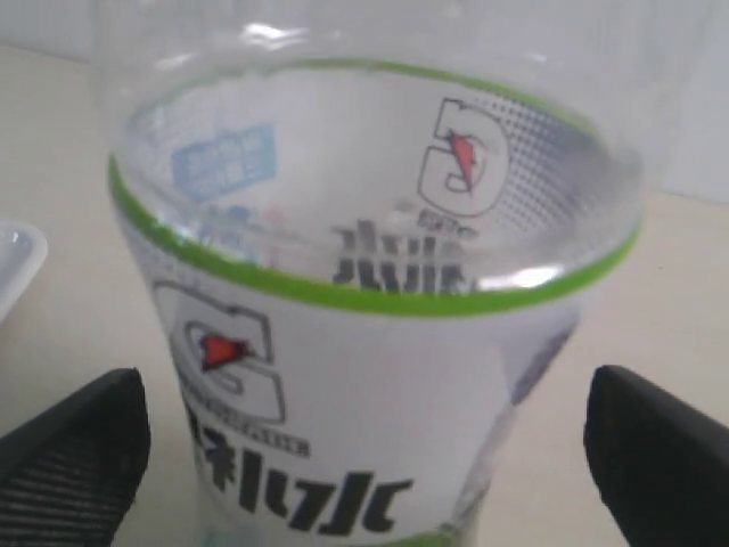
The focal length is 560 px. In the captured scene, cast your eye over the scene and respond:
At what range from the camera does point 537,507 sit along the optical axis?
0.195 metres

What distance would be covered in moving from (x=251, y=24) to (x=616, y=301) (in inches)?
12.35

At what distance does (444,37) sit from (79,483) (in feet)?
1.188

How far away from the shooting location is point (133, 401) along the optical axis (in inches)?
3.89

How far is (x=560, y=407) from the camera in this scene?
0.109 meters

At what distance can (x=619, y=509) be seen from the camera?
92mm

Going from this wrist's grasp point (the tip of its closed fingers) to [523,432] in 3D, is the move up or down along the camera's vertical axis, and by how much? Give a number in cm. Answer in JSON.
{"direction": "down", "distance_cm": 3.7}

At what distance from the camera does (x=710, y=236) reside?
35.9 centimetres

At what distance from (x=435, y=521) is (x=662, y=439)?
3.7 centimetres

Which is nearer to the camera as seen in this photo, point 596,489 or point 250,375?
point 250,375

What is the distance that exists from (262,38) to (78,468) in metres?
0.391

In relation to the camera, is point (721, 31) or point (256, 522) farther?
point (721, 31)

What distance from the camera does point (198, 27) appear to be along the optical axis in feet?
1.416

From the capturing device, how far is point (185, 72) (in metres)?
0.452

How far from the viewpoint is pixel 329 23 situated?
0.399 meters

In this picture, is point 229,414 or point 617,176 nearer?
point 229,414

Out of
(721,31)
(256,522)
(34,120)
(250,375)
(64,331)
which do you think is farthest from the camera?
(34,120)

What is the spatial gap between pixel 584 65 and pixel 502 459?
264 mm

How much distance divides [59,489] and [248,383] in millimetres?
34

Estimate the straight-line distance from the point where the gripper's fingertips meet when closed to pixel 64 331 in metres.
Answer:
0.179

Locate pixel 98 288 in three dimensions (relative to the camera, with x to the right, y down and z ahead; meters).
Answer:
(-0.125, 0.018, 0.268)

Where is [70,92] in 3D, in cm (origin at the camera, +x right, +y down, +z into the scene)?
(-23.3, -12.6, 45.2)

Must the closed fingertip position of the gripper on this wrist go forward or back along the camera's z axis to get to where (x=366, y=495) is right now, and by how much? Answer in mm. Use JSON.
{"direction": "back", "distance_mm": 42}

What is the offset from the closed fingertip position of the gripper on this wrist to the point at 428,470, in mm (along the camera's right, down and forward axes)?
(8, -3, -41)

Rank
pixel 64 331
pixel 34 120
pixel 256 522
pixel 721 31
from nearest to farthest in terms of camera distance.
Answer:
pixel 256 522
pixel 64 331
pixel 721 31
pixel 34 120

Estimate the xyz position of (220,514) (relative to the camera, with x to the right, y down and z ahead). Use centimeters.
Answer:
(-2.4, 4.5, 9.6)

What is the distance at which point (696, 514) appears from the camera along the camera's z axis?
72 mm
